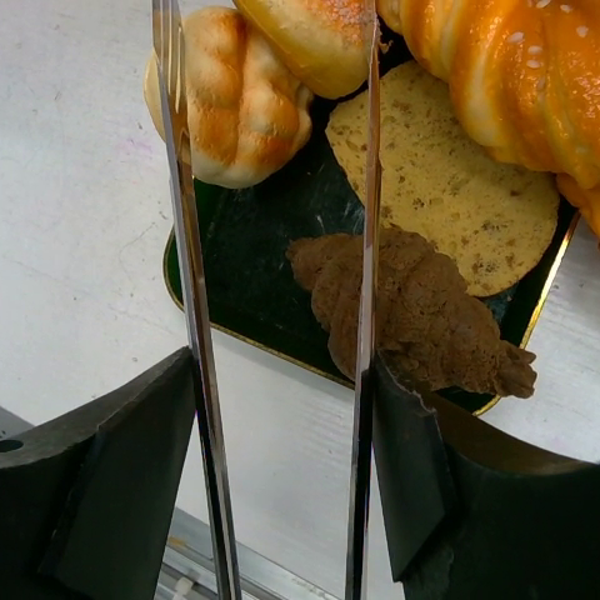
### If the orange fake bread at [581, 88] were removed, would the number of items to the left of the gripper, from the camera's view, go down?
No.

### If horizontal pixel positions are counted from the image's right edge, is the orange fake bread at [581, 88]'s value smaller or larger than the gripper's?
Smaller.

